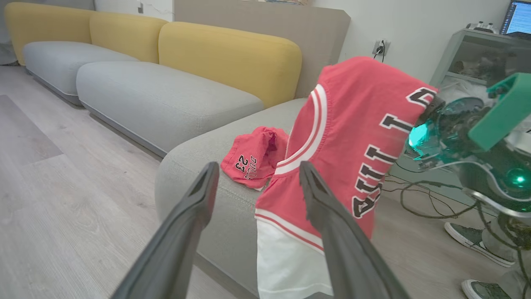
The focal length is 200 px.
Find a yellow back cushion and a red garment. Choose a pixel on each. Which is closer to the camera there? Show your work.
Yellow back cushion: at (249, 60), depth: about 124.4 cm
Red garment: at (257, 152), depth: about 43.8 cm
Compare the depths: 43.8 < 124.4
Closer to the camera: red garment
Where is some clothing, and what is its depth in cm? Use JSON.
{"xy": [343, 104], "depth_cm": 21.8}
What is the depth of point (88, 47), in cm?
164.0
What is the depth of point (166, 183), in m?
0.530
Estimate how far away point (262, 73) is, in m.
1.223
